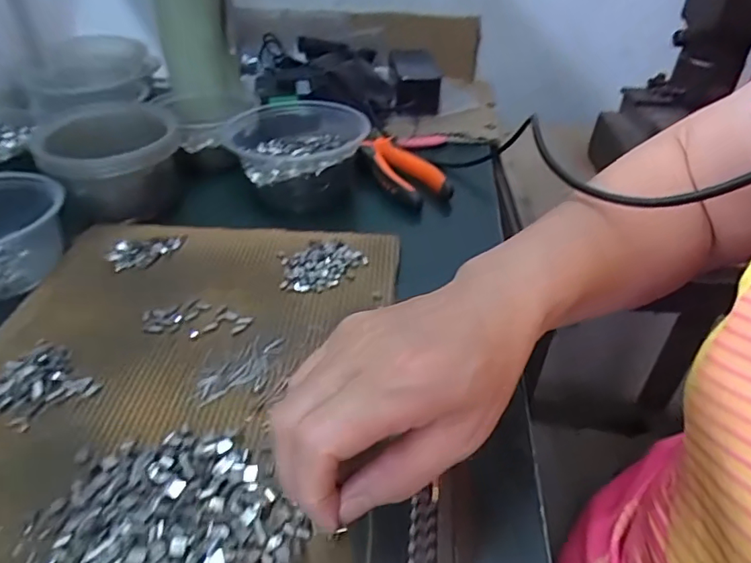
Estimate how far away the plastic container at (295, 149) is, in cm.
52.1
